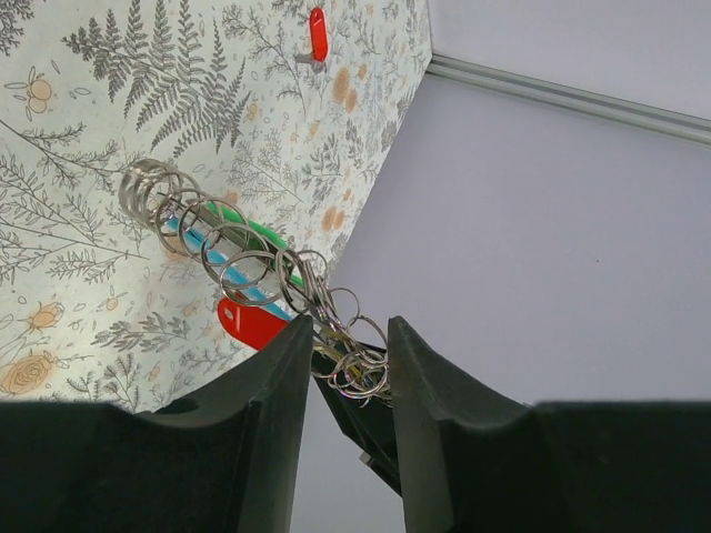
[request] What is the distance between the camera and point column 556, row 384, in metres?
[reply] In this image, the depth of point column 556, row 384 is roughly 0.681 m.
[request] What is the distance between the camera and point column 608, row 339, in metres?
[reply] In this image, the depth of point column 608, row 339 is roughly 0.676 m.
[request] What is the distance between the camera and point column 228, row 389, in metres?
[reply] In this image, the depth of point column 228, row 389 is roughly 0.086 m.
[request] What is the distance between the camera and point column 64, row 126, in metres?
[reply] In this image, the depth of point column 64, row 126 is roughly 0.233 m.
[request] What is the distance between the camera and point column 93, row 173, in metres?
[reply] In this image, the depth of point column 93, row 173 is roughly 0.259 m.
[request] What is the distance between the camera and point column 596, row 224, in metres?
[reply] In this image, the depth of point column 596, row 224 is roughly 0.713 m.
